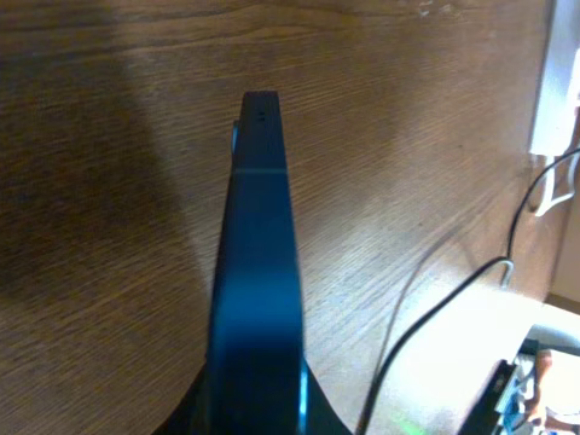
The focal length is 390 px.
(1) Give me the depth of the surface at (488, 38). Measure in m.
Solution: 0.273
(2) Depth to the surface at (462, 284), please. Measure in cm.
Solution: 35.4
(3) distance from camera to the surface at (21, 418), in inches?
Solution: 3.8
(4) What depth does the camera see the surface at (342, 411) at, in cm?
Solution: 23.2
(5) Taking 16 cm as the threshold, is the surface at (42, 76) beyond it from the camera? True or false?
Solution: false
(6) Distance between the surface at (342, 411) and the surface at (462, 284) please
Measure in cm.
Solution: 18.0
